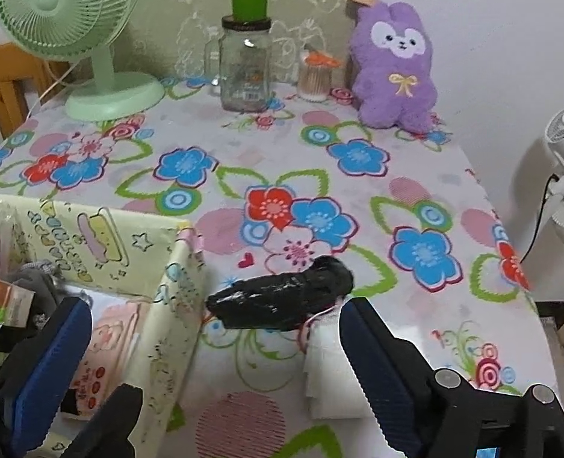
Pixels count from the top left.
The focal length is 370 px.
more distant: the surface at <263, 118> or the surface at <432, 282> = The surface at <263, 118>
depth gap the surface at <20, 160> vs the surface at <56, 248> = 7 in
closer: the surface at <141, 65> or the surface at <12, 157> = The surface at <12, 157>
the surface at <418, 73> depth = 20 in
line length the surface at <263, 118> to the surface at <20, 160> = 14 in
